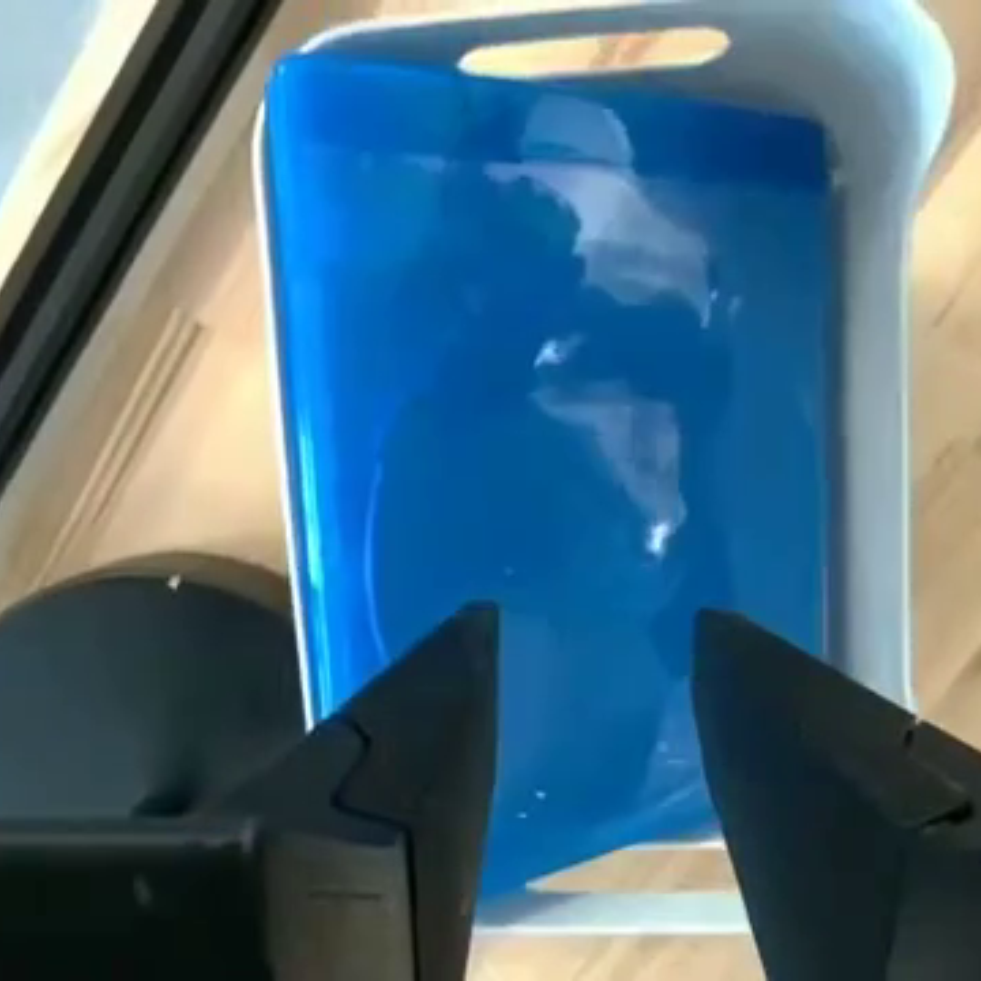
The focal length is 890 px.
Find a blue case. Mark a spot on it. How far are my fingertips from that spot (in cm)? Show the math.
Where the fingertips would meet: pixel (614, 652), depth ≈ 11.0 cm
Blue case: pixel (559, 254), depth ≈ 16.9 cm
Forward = object depth - fingertip depth = 16.9 - 11.0 = 5.9 cm
Right of the fingertips ≈ -0.5 cm
Down from the fingertips ≈ -6.6 cm
Total distance = √(forward² + right² + down²) = √(5.9² + (-0.5)² + (-6.6)²) = 8.9 cm
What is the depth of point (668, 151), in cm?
17.2
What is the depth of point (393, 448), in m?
0.167
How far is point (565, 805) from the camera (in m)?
0.178
